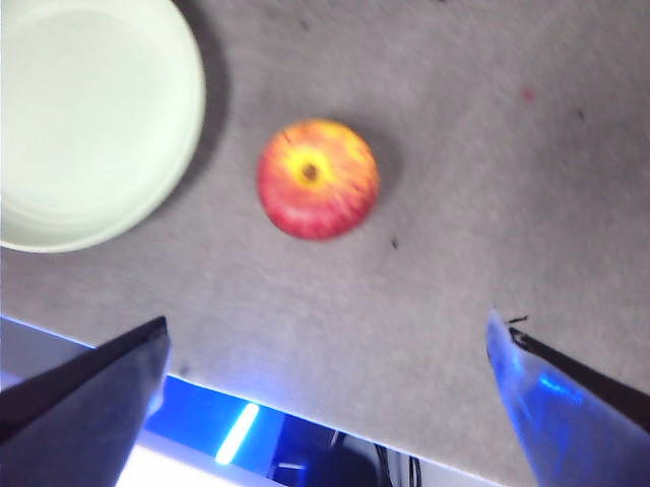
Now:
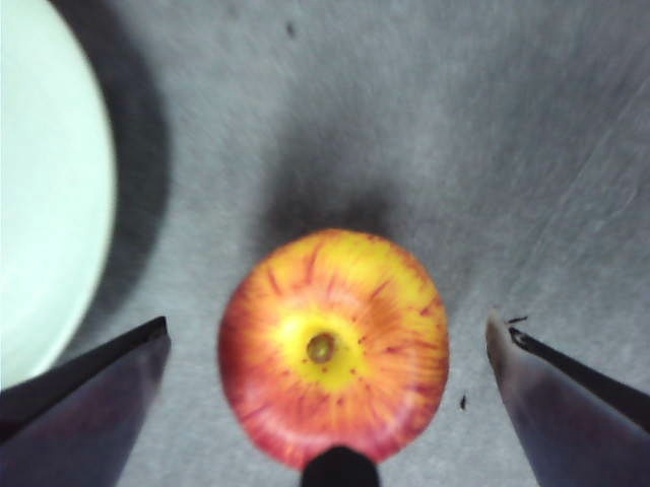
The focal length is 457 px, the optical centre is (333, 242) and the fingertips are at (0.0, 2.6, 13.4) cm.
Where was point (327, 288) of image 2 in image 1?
[313, 141]
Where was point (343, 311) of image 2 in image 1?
[320, 152]
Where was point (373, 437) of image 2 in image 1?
[333, 211]
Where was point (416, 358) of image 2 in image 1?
[355, 172]
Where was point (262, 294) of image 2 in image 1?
[281, 144]
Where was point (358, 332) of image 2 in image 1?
[327, 161]
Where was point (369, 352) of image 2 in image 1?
[332, 171]
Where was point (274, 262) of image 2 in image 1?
[287, 129]
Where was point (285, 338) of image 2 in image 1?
[291, 164]
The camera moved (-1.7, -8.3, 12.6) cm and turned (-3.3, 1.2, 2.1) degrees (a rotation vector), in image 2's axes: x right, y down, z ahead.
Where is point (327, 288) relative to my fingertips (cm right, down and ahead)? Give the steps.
Match in image 1: (313, 141)
Lens distortion: small
With the camera's turn undone = (313, 141) rotated by (3.3, -1.2, -2.1) degrees = (299, 114)
Disparity in y = 114 − 288 = -174 px
Pixels from centre = 114 − 242 = -128 px
Depth = (focal length × move down − pixels from centre × move ahead) ÷ disparity = (457 × (-8.3) − (-128) × 12.6) ÷ (-174) = (-3793.1 − (-1612.8)) ÷ (-174) = -2180.3 ÷ (-174) = 12.5 cm
Right of the camera = (x − centre x) × depth ÷ focal length = (327 − 333) × 12.5 ÷ 457 = -0.2 cm
Down from the camera = (y − centre y) × depth ÷ focal length = (288 − 242) × 12.5 ÷ 457 = 1.3 cm
Offset = (right, down, depth) − fingertips = (-0.2, 1.3, 12.5) − (0.0, 2.6, 13.4) = (-0.2, -1.3, -0.9) cm
Between the fingers? maybe
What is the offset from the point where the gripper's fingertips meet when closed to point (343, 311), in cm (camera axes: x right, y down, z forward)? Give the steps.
Match in image 1: (320, 152)
Lens distortion: small
With the camera's turn undone = (320, 152) rotated by (3.3, -1.2, -2.1) degrees = (306, 125)
Disparity in y = 125 − 311 = -186 px
Pixels from centre = 125 − 242 = -117 px
Depth = (focal length × move down − pixels from centre × move ahead) ÷ disparity = (457 × (-8.3) − (-117) × 12.6) ÷ (-186) = (-3793.1 − (-1474.2)) ÷ (-186) = -2318.9 ÷ (-186) = 12.5 cm
Right of the camera = (x − centre x) × depth ÷ focal length = (343 − 333) × 12.5 ÷ 457 = 0.3 cm
Down from the camera = (y − centre y) × depth ÷ focal length = (311 − 242) × 12.5 ÷ 457 = 1.9 cm
Offset = (right, down, depth) − fingertips = (0.3, 1.9, 12.5) − (0.0, 2.6, 13.4) = (0.3, -0.7, -0.9) cm
Between the fingers? yes
